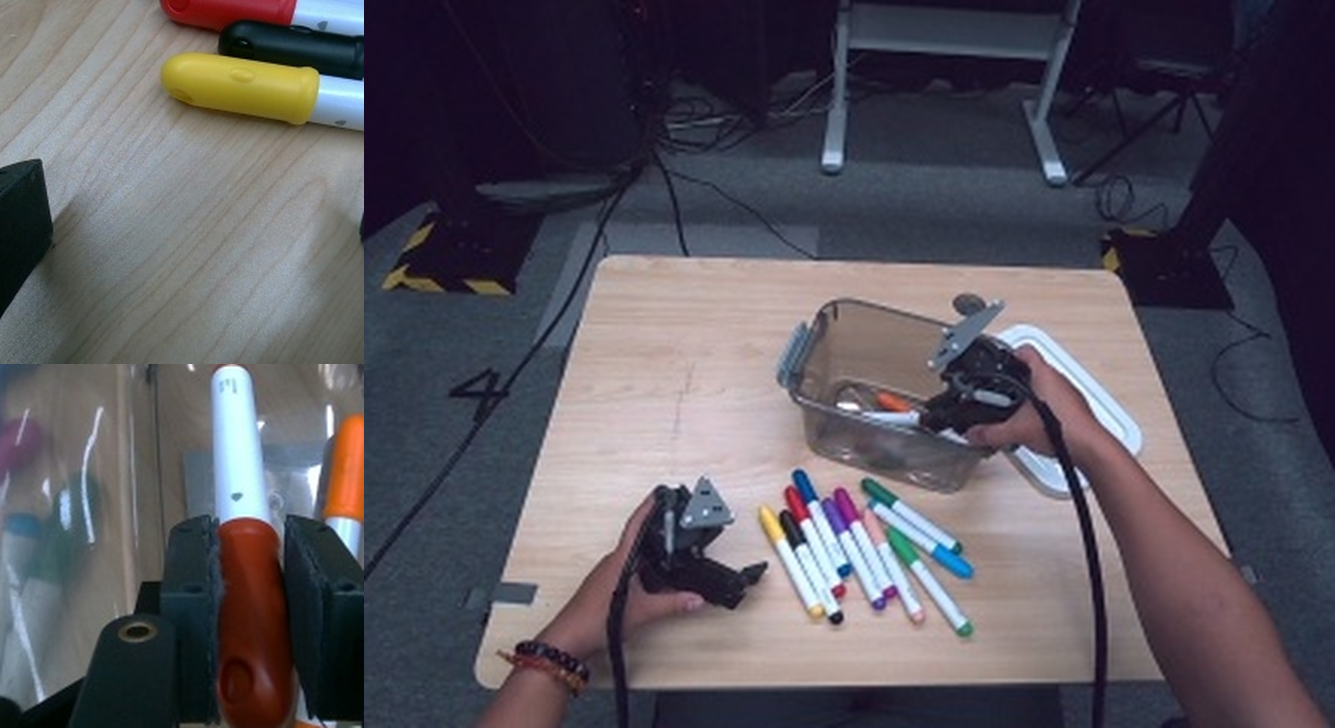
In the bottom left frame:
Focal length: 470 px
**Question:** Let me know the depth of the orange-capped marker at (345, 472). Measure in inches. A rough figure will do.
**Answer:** 7 in.

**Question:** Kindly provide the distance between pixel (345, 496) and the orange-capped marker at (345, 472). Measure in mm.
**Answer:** 10 mm.

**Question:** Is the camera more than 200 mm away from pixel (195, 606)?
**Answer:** No.

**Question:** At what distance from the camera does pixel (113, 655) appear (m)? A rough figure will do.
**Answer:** 0.07 m.

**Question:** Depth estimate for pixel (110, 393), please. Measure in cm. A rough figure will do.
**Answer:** 21 cm.

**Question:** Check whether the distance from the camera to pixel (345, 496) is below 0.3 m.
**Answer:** Yes.

